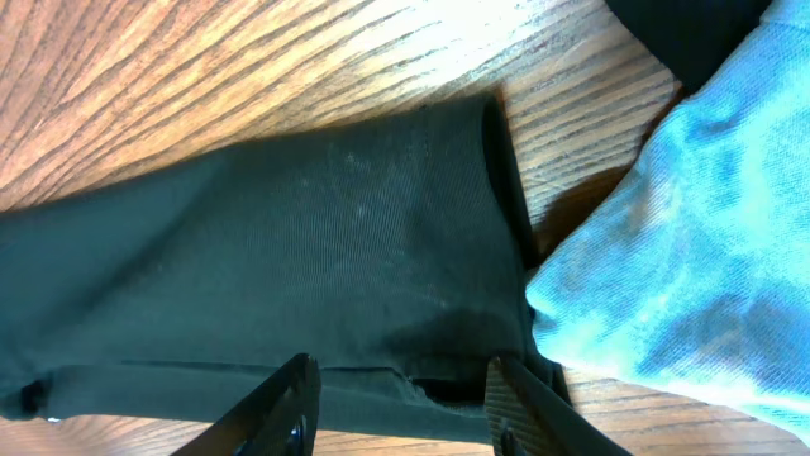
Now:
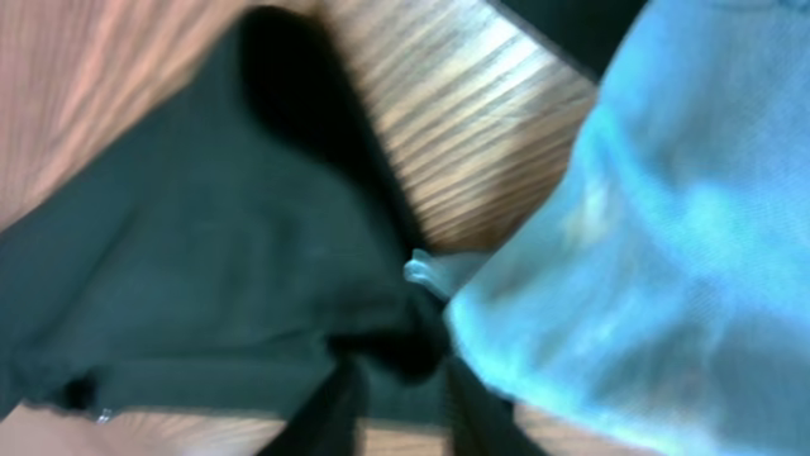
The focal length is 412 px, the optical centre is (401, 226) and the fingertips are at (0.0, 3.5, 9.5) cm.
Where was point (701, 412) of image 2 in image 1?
[743, 359]
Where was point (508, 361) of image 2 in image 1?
[580, 331]
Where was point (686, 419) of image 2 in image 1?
[732, 367]
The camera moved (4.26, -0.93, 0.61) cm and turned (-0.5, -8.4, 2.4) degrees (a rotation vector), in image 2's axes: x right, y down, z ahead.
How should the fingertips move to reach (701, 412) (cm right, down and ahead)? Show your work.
Match in image 1: (743, 359)
Lens distortion: small
Without the rotation = (743, 359) rotated by (0.5, 8.4, -2.4) degrees = (865, 357)
Disparity in x = 865 - 701 = 164 px
Pixels from centre = 865 - 401 = 464 px
Depth = (focal length · move right - pixels from centre · move ahead) / disparity = (412 · 4.26 - 464 · 0.61) / 164 = (1755.12 - 283.04) / 164 = 1472.08 / 164 = 9.0 cm
Right of the camera = (x - centre x) · depth / focal length = (701 - 401) · 9.0 / 412 = 6.6 cm
Down from the camera = (y - centre y) · depth / focal length = (412 - 226) · 9.0 / 412 = 4.1 cm
From the fingertips = (right, down, depth) - fingertips = (6.6, 4.1, 9.0) - (0.0, 3.5, 9.5) = (6.6, 0.6, -0.5) cm
If I closed now, would that point be between the fingertips? no
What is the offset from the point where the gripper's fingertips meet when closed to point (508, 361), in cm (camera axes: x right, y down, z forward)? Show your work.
Match in image 1: (580, 331)
Lens distortion: small
Without the rotation = (580, 331) rotated by (0.5, 8.4, -2.4) degrees = (661, 326)
Disparity in x = 661 - 508 = 153 px
Pixels from centre = 661 - 401 = 260 px
Depth = (focal length · move right - pixels from centre · move ahead) / disparity = (412 · 4.26 - 260 · 0.61) / 153 = (1755.12 - 158.6) / 153 = 1596.52 / 153 = 10.4 cm
Right of the camera = (x - centre x) · depth / focal length = (508 - 401) · 10.4 / 412 = 2.7 cm
Down from the camera = (y - centre y) · depth / focal length = (361 - 226) · 10.4 / 412 = 3.4 cm
From the fingertips = (right, down, depth) - fingertips = (2.7, 3.4, 10.4) - (0.0, 3.5, 9.5) = (2.7, -0.1, 0.9) cm
If I closed now, would that point be between the fingertips? maybe
